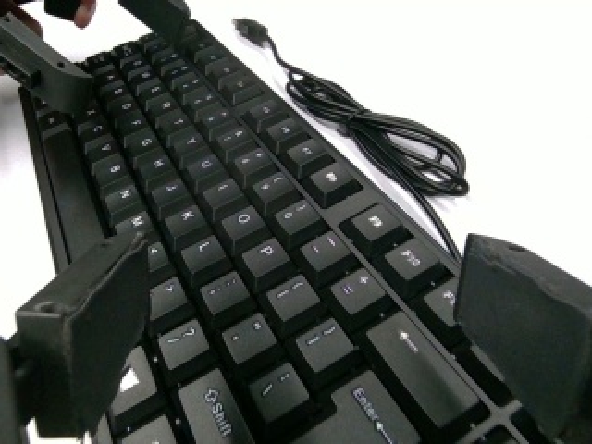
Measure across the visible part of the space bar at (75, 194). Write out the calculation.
Physical size ≈ 1.7 cm
Edge pixels: (54, 199), (90, 191)
Size in pixels = √((90 - 54)² + (199 - 191)²) = 37 px
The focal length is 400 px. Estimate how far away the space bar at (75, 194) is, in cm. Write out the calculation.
Distance from the camera = focal length · physical size / size in pixels = 400 · 1.7 / 37 = 18.4 cm
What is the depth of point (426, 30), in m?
0.274
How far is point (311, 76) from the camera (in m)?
0.233
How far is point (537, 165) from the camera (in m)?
0.184
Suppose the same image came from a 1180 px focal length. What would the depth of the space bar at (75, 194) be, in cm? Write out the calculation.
Distance from the camera = focal length · physical size / size in pixels = 1180 · 1.7 / 37 = 54.2 cm
